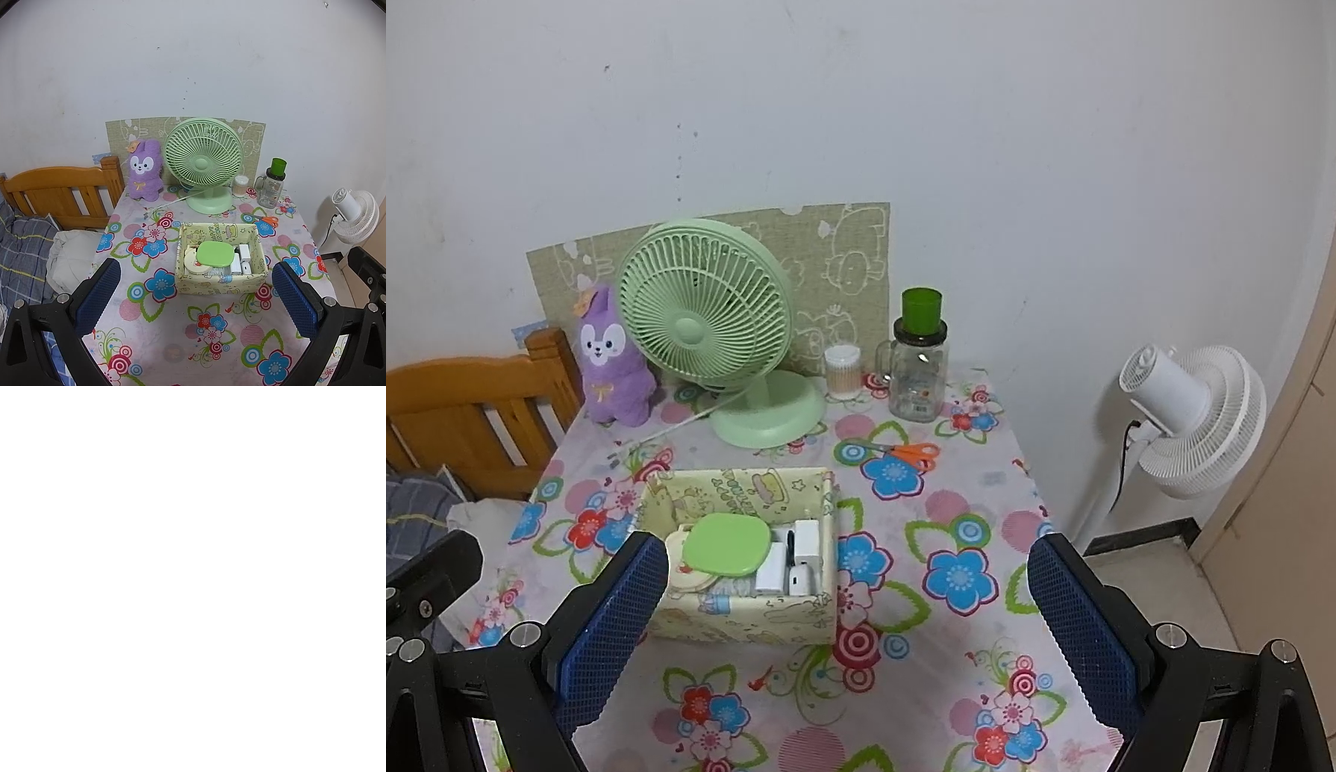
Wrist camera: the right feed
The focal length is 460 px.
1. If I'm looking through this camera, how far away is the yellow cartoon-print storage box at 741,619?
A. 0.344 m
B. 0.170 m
A. 0.344 m
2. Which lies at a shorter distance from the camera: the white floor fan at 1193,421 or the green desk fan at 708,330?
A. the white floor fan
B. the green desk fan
B. the green desk fan
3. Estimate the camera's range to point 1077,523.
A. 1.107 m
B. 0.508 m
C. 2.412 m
A. 1.107 m
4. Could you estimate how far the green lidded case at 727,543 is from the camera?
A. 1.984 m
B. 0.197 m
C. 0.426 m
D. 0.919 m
C. 0.426 m
